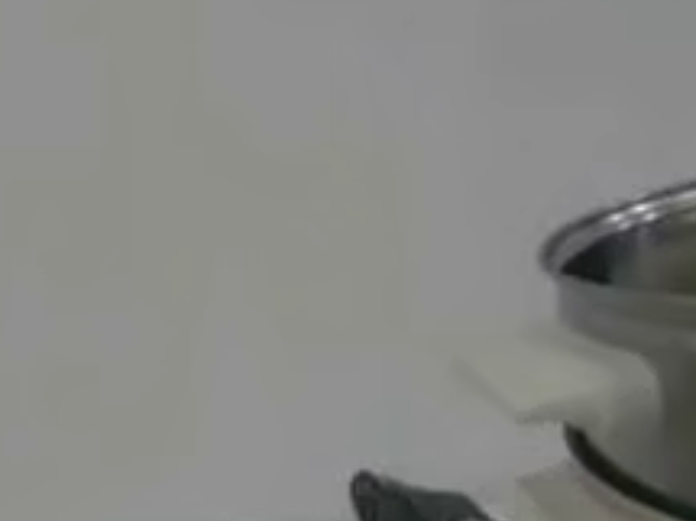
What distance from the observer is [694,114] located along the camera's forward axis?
739 millimetres

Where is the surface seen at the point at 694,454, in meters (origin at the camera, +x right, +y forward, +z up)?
(0.103, 0.361, -0.059)

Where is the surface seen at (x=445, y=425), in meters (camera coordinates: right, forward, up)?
(0.061, 0.765, -0.112)

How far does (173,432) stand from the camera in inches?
29.40

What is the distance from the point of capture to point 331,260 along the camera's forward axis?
74.0 cm

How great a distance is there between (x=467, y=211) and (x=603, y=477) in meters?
0.36

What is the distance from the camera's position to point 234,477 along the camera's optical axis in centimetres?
75.6

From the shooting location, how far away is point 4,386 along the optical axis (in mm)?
729

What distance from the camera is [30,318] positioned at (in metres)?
0.72

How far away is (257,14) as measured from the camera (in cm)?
70.8

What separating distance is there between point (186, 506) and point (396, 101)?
0.32 m

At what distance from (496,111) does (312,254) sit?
152 mm

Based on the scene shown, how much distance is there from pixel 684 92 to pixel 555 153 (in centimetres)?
8.6

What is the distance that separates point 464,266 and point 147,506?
276mm

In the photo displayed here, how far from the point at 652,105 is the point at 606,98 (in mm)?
28

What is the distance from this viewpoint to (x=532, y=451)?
774 mm

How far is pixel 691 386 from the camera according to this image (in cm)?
35.4

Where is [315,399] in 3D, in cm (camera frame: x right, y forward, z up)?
(-2.6, 75.3, -9.6)
